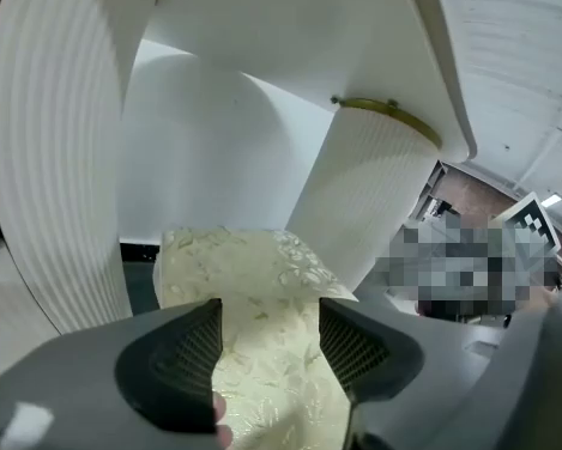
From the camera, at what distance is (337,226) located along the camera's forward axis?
1.321 ft

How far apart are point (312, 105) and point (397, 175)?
46.1 cm

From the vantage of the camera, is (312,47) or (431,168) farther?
(431,168)

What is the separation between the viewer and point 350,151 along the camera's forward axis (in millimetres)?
352

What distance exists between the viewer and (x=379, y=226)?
376 millimetres

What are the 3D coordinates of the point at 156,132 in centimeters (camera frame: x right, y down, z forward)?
(-35.8, -26.6, 41.6)

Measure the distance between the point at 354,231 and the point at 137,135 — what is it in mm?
624

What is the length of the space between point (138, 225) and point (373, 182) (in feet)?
2.36

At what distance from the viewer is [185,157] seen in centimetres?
50.7

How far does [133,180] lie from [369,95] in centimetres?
65.9

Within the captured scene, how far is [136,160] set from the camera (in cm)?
42.1

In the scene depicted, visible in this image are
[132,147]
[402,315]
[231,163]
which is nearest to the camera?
[402,315]

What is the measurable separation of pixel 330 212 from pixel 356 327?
1.152 feet

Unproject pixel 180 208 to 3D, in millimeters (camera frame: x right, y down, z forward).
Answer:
(-360, -55, 591)

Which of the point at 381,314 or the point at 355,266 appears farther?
the point at 355,266

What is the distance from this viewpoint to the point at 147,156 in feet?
1.44

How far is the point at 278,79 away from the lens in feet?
1.36

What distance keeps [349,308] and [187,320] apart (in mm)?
73

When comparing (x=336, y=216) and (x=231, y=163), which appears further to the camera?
(x=231, y=163)

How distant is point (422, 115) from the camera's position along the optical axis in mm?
254

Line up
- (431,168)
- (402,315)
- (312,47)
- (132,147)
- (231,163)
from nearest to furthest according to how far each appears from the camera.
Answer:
(402,315) → (312,47) → (431,168) → (132,147) → (231,163)

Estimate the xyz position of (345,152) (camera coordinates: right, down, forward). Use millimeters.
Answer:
(140, -153, 359)

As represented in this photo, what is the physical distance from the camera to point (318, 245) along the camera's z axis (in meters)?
0.44
